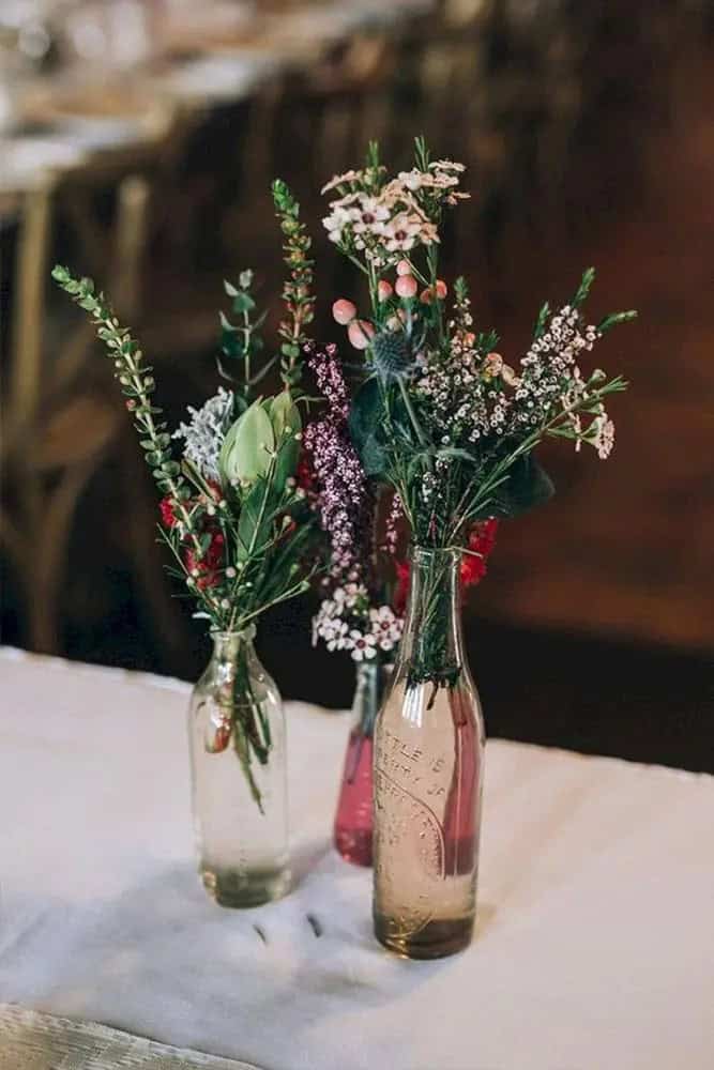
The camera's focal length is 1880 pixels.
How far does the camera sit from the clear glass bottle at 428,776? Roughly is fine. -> 112cm
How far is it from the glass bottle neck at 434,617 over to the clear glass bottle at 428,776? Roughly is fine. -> 10cm
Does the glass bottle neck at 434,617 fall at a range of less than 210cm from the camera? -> yes
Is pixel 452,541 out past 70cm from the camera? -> yes
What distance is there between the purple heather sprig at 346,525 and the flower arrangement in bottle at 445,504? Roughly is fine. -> 8cm
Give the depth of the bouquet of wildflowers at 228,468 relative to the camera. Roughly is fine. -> 111cm
